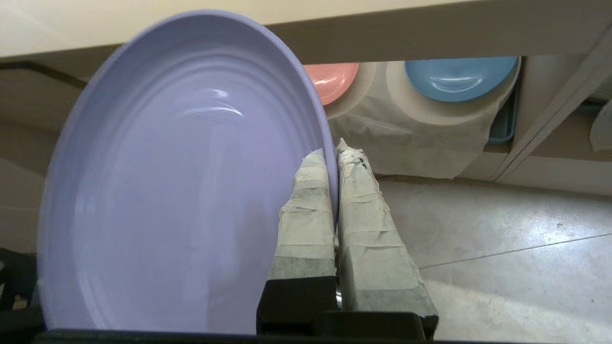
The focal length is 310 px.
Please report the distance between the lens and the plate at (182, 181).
180 mm
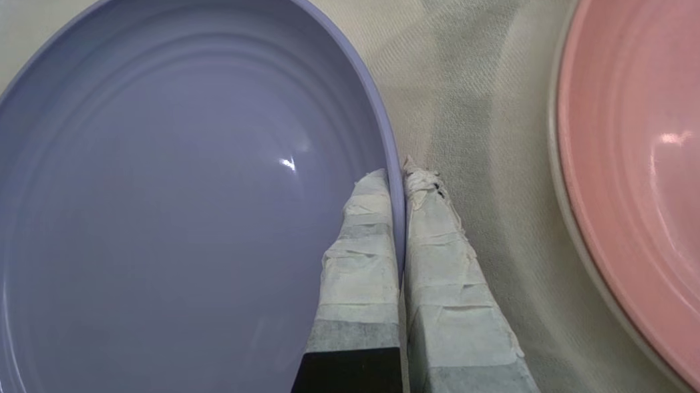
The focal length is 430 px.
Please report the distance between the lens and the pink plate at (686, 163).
127 mm
